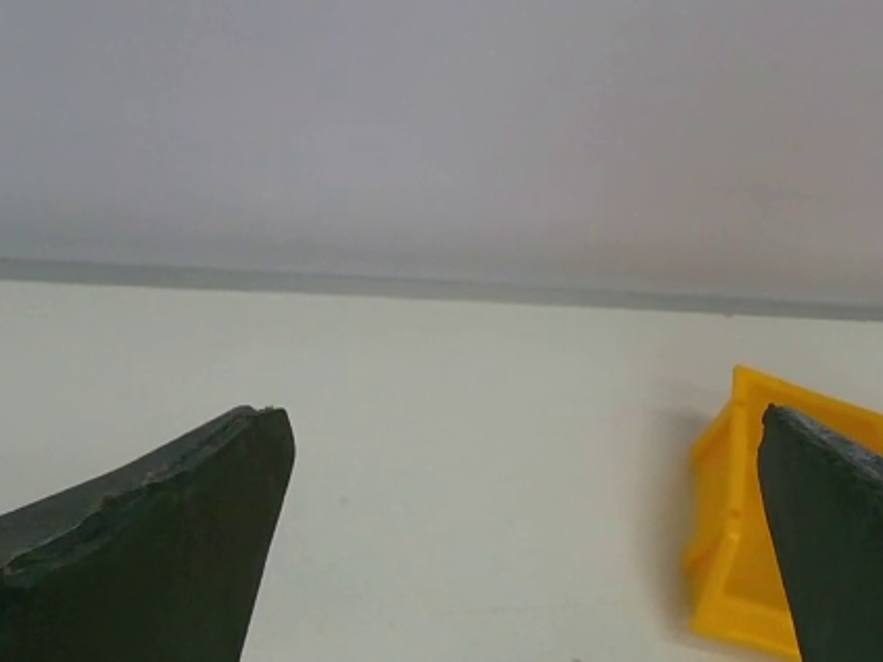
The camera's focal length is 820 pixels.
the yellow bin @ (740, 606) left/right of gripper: right
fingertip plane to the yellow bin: 10.6 centimeters
